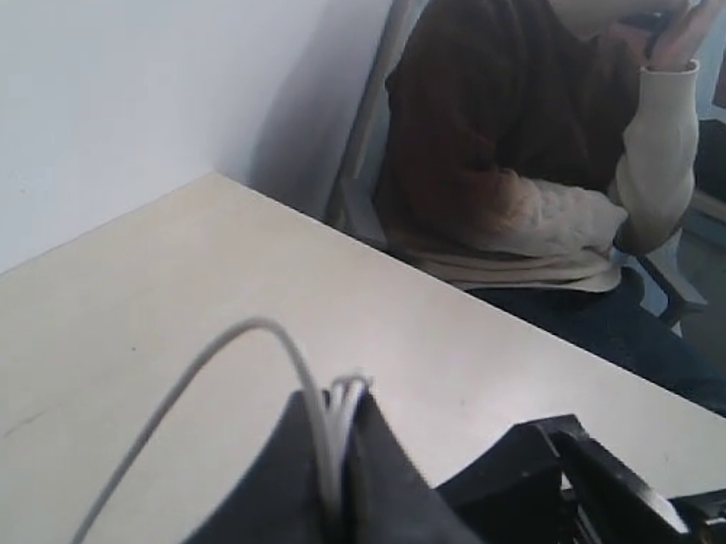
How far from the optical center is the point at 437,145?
3.313 feet

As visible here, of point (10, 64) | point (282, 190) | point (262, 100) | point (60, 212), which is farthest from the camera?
point (282, 190)

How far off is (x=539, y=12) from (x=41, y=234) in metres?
0.71

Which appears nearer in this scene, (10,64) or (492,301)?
(10,64)

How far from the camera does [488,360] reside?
0.76 meters

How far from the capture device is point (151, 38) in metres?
0.67

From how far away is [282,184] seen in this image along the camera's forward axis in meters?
1.17

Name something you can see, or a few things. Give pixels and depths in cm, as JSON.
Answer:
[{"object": "brown sweater", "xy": [523, 122], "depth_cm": 102.7}]

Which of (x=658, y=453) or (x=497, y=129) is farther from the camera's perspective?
(x=497, y=129)

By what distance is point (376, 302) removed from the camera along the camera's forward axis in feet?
2.57

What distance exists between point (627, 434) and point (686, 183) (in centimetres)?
45.6

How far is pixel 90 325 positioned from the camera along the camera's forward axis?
619 millimetres

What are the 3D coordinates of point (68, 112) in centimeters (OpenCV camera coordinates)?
(-25.9, -14.1, 61.7)

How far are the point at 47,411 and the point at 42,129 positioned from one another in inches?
9.42

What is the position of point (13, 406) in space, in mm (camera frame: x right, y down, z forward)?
(-258, 99, 524)

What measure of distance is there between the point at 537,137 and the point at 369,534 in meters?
1.01

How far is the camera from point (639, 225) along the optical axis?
1050 mm

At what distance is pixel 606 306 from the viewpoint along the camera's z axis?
3.692 feet
